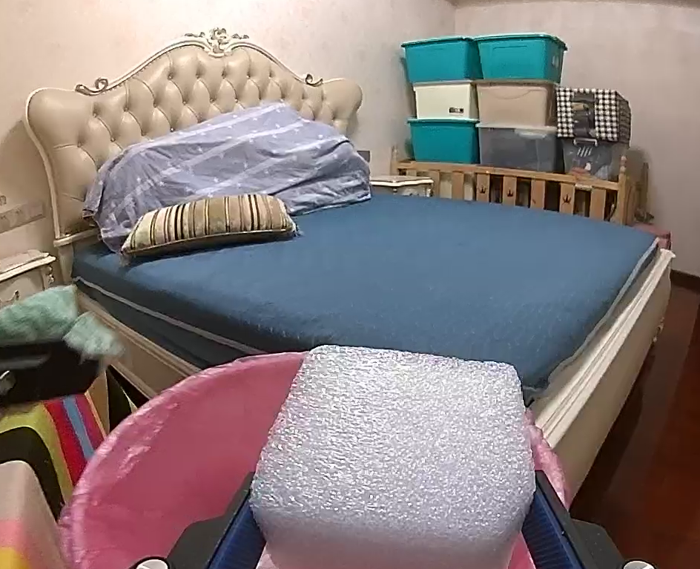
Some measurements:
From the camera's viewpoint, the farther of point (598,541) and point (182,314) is point (182,314).
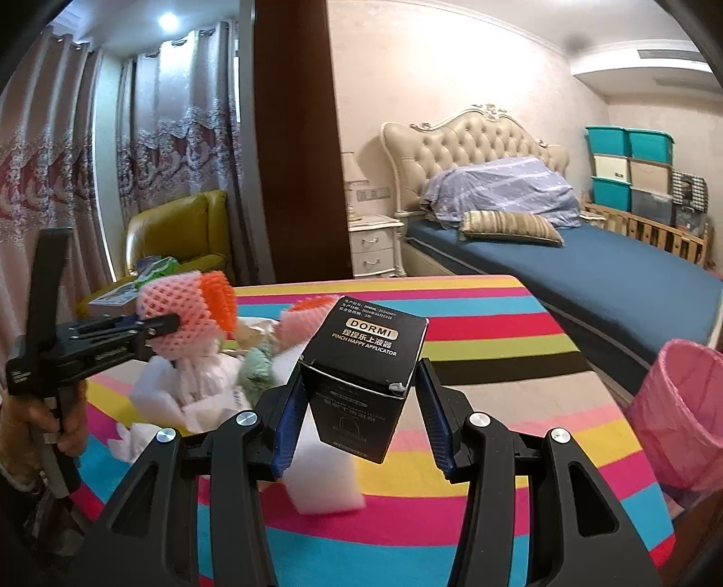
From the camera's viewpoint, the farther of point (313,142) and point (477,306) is point (313,142).
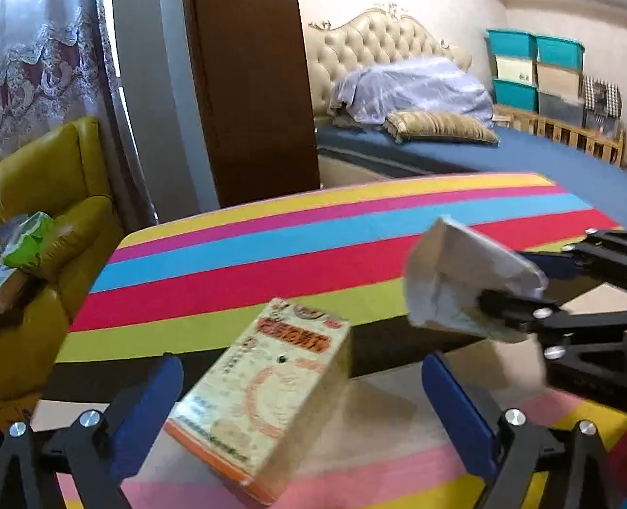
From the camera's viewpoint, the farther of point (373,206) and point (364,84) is point (364,84).
